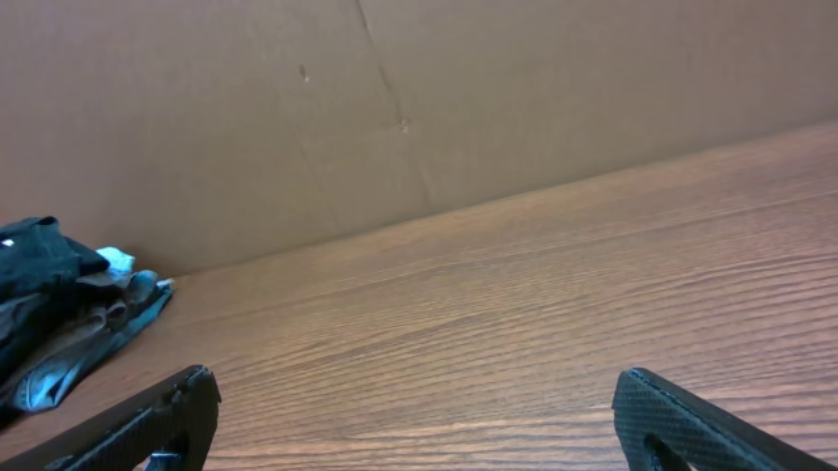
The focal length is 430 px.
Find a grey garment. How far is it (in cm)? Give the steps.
Pixel: (92, 338)
Edges: (69, 321), (104, 361)
Size in pixels = sqrt((104 - 69)**2 + (361 - 321)**2) = 53 px
Physical size ~ 6.9 cm
Depth = focal length * physical size / size in pixels = 430 * 6.9 / 53 = 56.0 cm
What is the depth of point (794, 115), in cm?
54.6
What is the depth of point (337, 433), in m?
0.332
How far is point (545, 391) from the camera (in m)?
0.307
